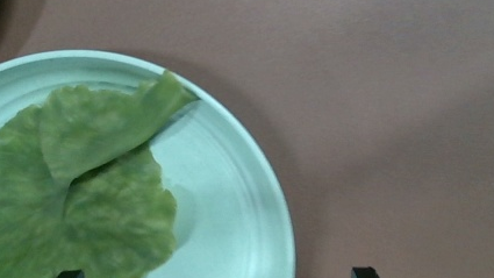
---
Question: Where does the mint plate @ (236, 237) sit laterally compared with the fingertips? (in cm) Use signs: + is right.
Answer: 0.5

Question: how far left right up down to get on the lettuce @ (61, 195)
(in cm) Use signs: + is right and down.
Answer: -7.7, -1.4

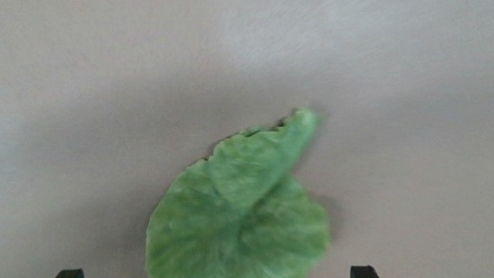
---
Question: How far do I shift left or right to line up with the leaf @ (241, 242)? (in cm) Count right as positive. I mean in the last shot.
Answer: 0.7

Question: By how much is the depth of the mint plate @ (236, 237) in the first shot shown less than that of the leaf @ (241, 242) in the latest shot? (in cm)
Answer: 7.9

